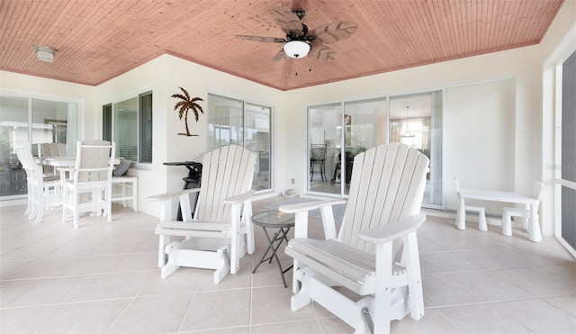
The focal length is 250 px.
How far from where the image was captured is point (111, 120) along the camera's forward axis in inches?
201

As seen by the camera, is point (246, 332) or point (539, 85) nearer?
point (246, 332)

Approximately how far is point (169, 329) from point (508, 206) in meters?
4.52

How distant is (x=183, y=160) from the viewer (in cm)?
385

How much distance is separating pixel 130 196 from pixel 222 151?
293cm

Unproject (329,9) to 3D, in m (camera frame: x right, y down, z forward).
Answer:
(0.44, -1.67, 2.68)

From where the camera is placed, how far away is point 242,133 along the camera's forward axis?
16.4 feet

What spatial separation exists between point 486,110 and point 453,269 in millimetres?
2766

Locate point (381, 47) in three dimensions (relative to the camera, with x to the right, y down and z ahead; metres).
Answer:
(1.32, -1.69, 3.59)

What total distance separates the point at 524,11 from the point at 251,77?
12.9 feet

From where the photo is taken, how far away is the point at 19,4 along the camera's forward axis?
103 inches

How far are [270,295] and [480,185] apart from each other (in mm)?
3682

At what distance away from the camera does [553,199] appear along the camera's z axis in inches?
120

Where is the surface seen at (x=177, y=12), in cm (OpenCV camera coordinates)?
(-118, -166, 272)

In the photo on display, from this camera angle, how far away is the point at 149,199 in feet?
6.47

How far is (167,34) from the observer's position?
3191mm

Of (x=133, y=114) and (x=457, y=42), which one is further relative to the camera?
(x=133, y=114)

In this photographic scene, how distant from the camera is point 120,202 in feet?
16.0

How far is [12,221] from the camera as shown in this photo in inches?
140

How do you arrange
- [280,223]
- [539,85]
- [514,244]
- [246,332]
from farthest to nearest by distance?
[539,85]
[514,244]
[280,223]
[246,332]

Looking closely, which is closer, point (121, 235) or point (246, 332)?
point (246, 332)

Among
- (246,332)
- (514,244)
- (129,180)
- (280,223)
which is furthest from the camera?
(129,180)

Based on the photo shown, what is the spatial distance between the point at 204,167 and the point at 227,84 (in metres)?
2.45
